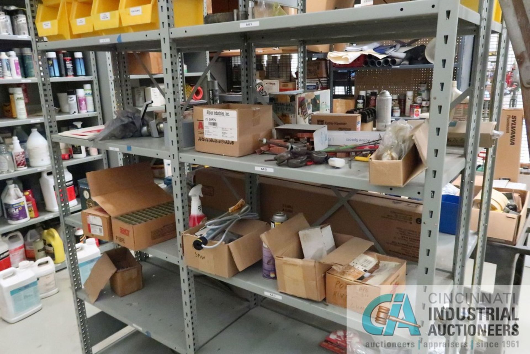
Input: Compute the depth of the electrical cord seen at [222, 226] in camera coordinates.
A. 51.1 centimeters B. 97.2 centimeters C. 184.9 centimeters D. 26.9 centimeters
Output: C
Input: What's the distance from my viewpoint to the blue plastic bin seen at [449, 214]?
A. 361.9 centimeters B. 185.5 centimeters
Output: B
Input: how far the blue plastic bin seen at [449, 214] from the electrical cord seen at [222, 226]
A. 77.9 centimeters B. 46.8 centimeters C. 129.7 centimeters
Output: A
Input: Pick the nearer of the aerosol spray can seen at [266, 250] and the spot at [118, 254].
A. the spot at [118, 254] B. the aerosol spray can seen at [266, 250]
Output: B
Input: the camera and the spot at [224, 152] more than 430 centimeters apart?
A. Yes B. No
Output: B
